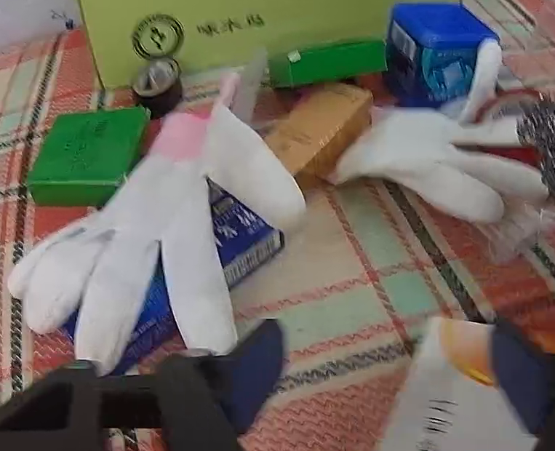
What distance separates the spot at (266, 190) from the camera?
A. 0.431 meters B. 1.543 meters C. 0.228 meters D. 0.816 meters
C
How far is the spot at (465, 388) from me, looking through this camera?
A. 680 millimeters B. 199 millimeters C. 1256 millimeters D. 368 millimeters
B
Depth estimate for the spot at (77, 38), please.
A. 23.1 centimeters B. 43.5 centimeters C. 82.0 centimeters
B
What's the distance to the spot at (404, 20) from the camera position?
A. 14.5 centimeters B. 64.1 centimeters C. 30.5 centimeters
C
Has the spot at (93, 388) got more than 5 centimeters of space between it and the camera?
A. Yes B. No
A
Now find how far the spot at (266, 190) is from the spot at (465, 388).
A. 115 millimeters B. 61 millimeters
A
